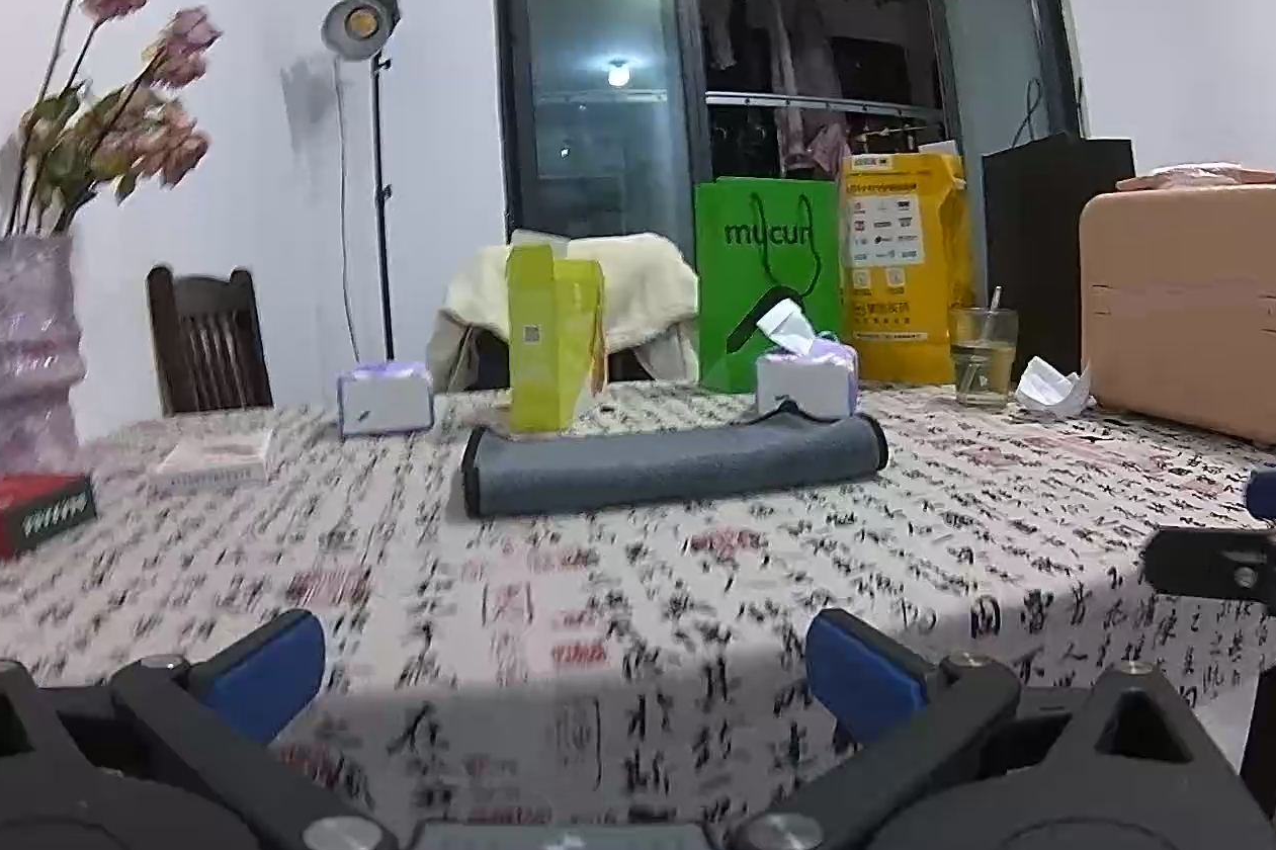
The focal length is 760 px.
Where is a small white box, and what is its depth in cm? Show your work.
Location: (381, 397)
Endpoints: (338, 400), (432, 396)
Size in the image = √((432 − 338)² + (400 − 396)²) = 94 px
Actual size ≈ 10.0 cm
Distance from the camera = focal length × actual size / size in the image = 760 × 10.0 / 94 = 80.9 cm
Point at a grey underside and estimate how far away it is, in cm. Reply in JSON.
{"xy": [786, 451], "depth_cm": 50.4}
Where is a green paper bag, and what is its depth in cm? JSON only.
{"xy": [764, 237], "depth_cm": 91.9}
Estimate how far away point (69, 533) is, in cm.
46.7
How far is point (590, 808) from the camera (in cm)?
28.9
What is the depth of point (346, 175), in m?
2.057
